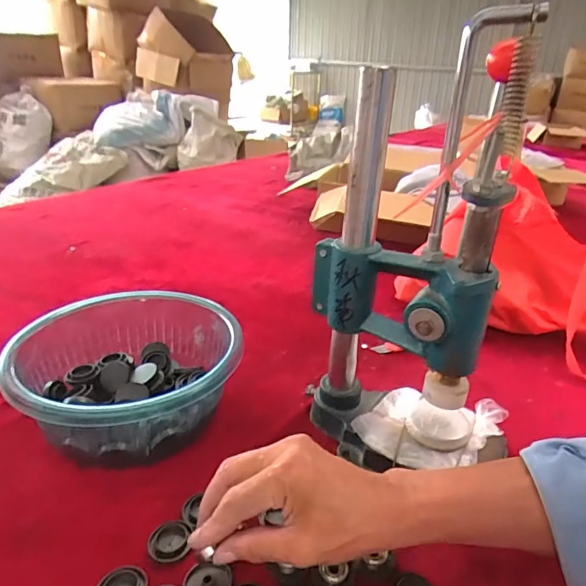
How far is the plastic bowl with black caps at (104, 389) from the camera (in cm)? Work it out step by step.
Edges: (0, 362), (240, 362)
Physical size ≈ 24.8 cm
Size in pixels = 240 - 0 = 240 px
Focal length ≈ 460 px
Depth = focal length * physical size / size in pixels = 460 * 24.8 / 240 = 47.5 cm
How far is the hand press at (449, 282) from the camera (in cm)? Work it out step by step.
Edges: (481, 9), (437, 465)
Physical size ≈ 39.7 cm
Size in pixels = sqrt((481 - 437)^2 + (465 - 9)^2) = 458 px
Depth = focal length * physical size / size in pixels = 460 * 39.7 / 458 = 39.9 cm
